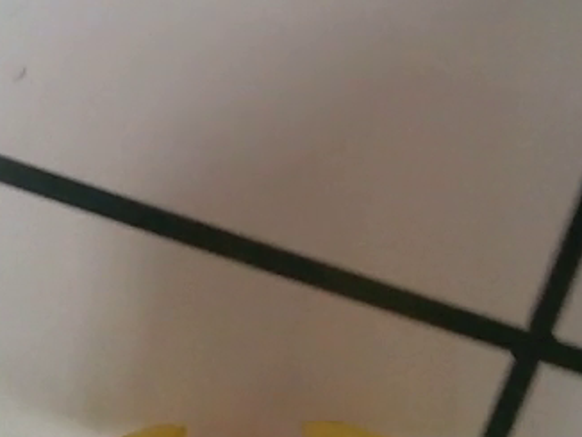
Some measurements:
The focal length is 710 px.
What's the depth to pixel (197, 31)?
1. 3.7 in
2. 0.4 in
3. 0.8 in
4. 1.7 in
1. 3.7 in
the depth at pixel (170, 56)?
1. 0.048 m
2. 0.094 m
2. 0.094 m
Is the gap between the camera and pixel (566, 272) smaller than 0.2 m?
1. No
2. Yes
2. Yes
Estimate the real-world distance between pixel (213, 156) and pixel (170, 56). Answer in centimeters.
1.5 cm.
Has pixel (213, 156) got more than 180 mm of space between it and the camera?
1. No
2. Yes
1. No
